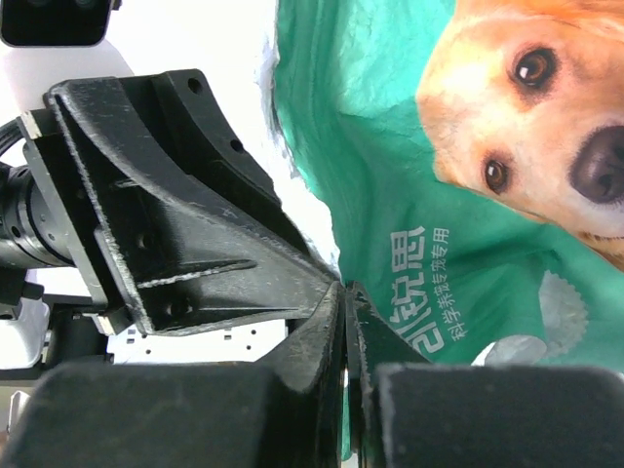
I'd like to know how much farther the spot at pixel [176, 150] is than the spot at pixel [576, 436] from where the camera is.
15.9 cm more distance.
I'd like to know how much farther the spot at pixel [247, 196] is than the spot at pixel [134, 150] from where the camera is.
2.4 cm more distance.
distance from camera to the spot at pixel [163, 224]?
It's about 17.3 cm away.
